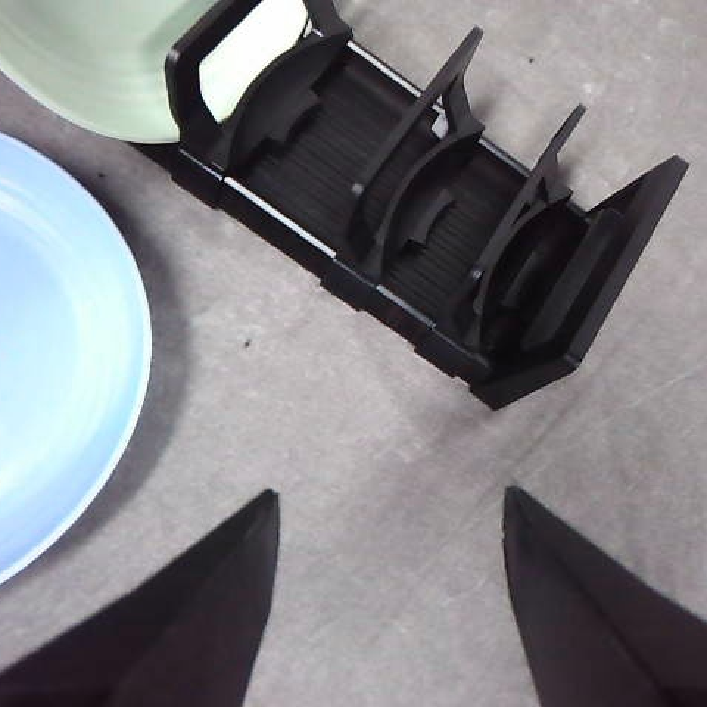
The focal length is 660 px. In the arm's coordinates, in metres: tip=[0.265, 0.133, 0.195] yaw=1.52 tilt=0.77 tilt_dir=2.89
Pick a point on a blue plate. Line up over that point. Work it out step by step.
Blue plate: at (30, 371)
Spot straight below the gripper: (305, 569)
Gap right in the picture ≈ -0.117 m
Gap up in the picture ≈ 0.073 m
Picture right, in the arm's axes = (cos(yaw), sin(yaw)) = (cos(1.52), sin(1.52)) = (0.051, 0.999)
Picture up, in the arm's axes = (-sin(yaw), cos(yaw)) = (-0.999, 0.051)
Move = gap right · picture right + gap up · picture up = -0.117 · (0.051, 0.999) + 0.073 · (-0.999, 0.051) = (-0.079, -0.113) m
Target = tip + move = (0.265, 0.133) + (-0.079, -0.113) = (0.186, 0.020) m
Distance to move = √((-0.079)² + (-0.113)²) = 0.138 m
Already lined up (within 0.02 m)? 0.138 ≥ 0.02, so no
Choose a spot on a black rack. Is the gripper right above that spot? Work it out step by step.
Black rack: at (370, 176)
Spot straight below the gripper: (305, 569)
Gap right in the picture ≈ 0.008 m
Gap up in the picture ≈ 0.138 m
Picture right, in the arm's axes = (cos(yaw), sin(yaw)) = (cos(1.52), sin(1.52)) = (0.051, 0.999)
Picture up, in the arm's axes = (-sin(yaw), cos(yaw)) = (-0.999, 0.051)
Move = gap right · picture right + gap up · picture up = 0.008 · (0.051, 0.999) + 0.138 · (-0.999, 0.051) = (-0.137, 0.015) m
Target = tip + move = (0.265, 0.133) + (-0.137, 0.015) = (0.128, 0.148) m
Distance to move = √((-0.137)² + 0.015²) = 0.138 m
Lined up (within 0.02 m)? 0.138 ≥ 0.02, so no
